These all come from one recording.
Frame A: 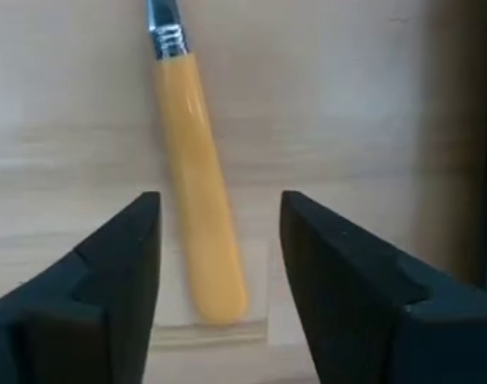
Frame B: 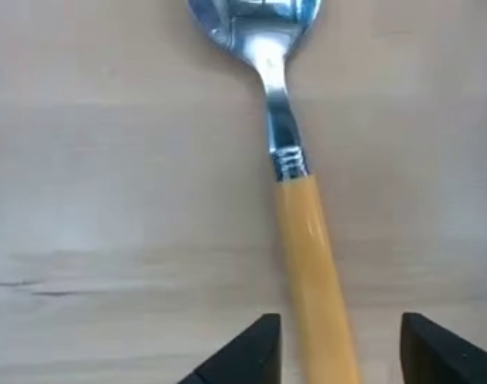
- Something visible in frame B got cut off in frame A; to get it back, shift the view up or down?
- up
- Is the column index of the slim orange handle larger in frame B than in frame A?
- yes
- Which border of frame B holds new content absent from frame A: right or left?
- left
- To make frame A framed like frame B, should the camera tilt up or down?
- up
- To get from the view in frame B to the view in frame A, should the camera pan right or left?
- right
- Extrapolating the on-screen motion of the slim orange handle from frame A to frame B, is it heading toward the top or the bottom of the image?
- the bottom
